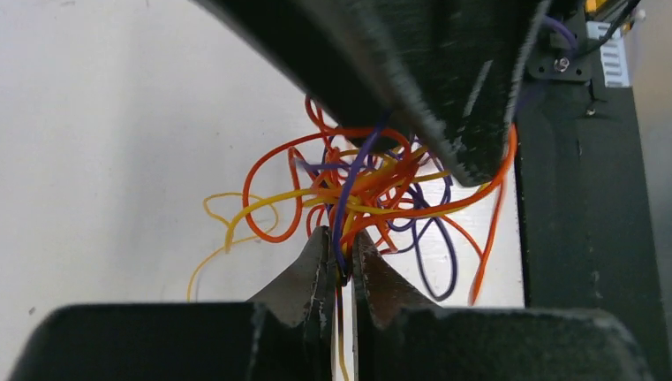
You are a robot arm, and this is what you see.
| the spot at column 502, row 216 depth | 34.9 centimetres |
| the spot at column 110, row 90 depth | 34.0 centimetres |
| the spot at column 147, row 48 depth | 34.9 centimetres |
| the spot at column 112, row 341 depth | 3.1 centimetres |
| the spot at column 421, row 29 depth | 6.4 centimetres |
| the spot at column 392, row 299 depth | 7.7 centimetres |
